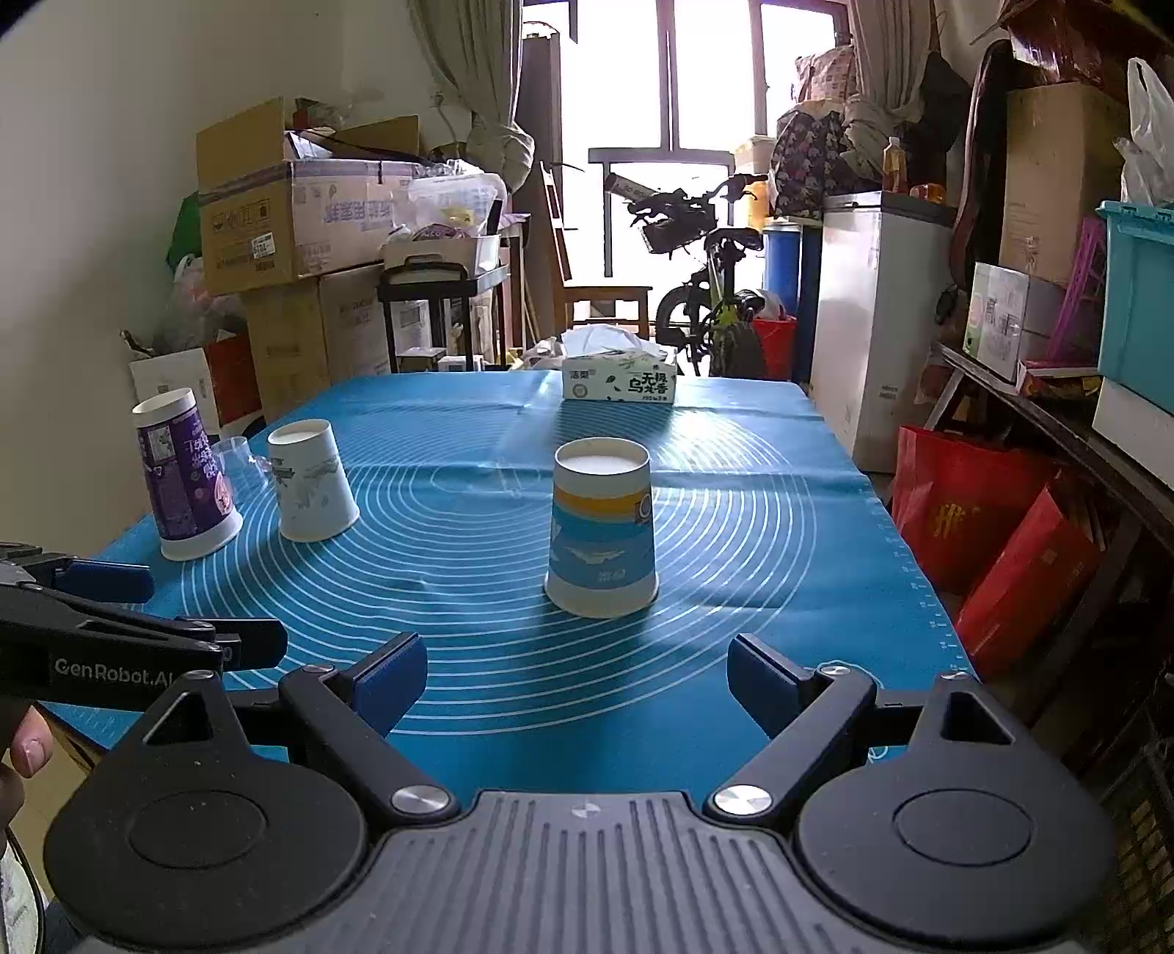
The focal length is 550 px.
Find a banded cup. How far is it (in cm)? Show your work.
Pixel: (602, 535)
Edge pixels: (600, 619), (606, 437)
Size in the image = √((606 − 600)² + (619 − 437)²) = 182 px
True size ≈ 10.3 cm
Distance = focal length × true size ÷ size in the image = 550 × 10.3 ÷ 182 = 31.1 cm
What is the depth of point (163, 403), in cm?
34.1
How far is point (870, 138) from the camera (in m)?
1.372
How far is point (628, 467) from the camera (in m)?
0.293
